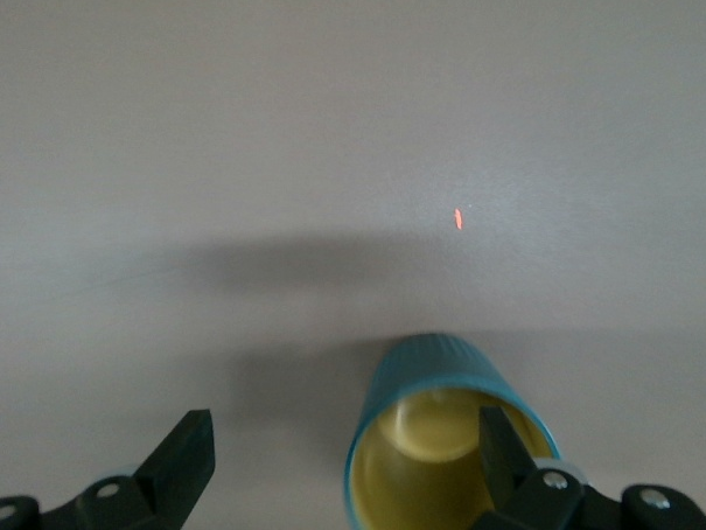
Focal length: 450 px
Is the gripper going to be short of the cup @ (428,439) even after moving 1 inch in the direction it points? yes
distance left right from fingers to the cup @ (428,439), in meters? Maybe 0.040 meters to the right.
